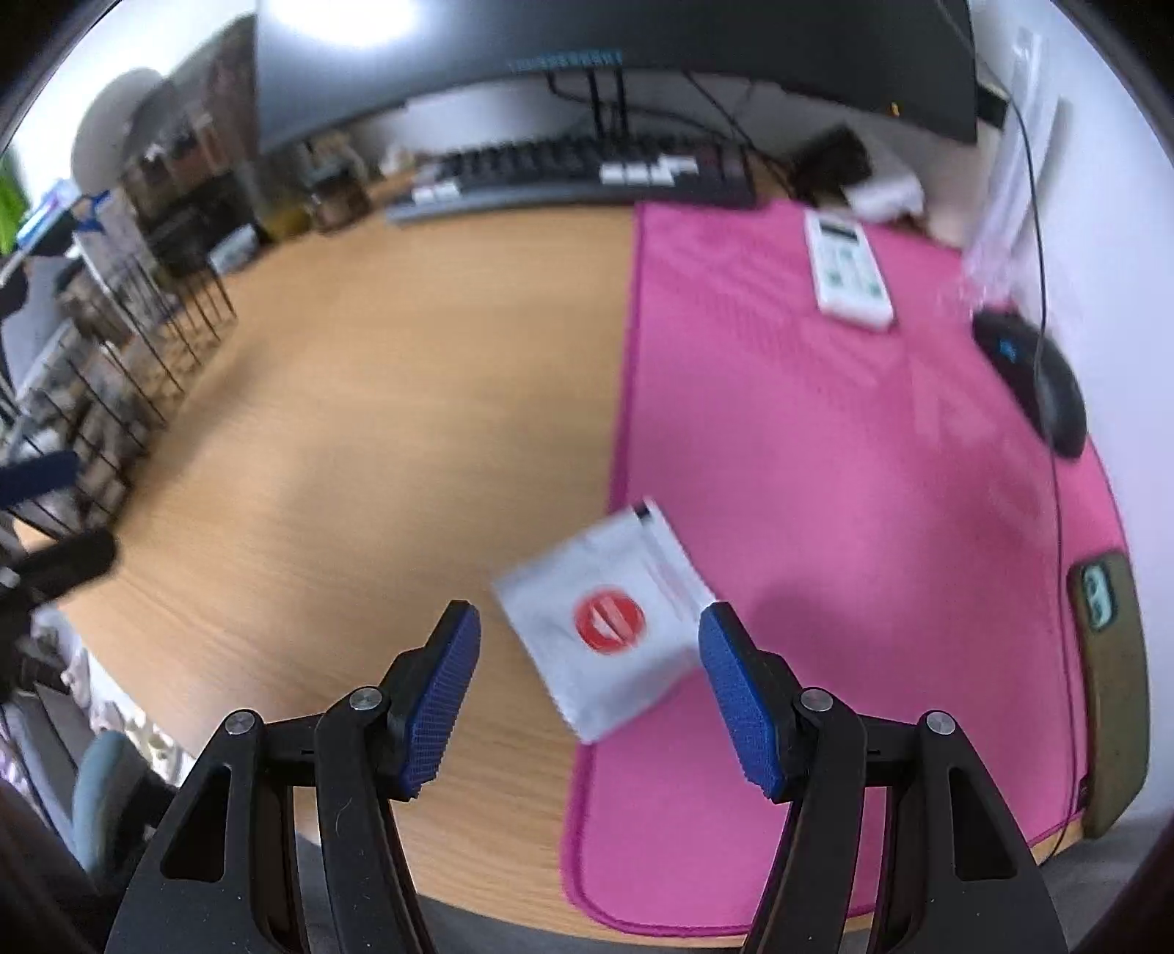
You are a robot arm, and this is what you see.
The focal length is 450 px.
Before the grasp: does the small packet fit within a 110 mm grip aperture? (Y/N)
Y.
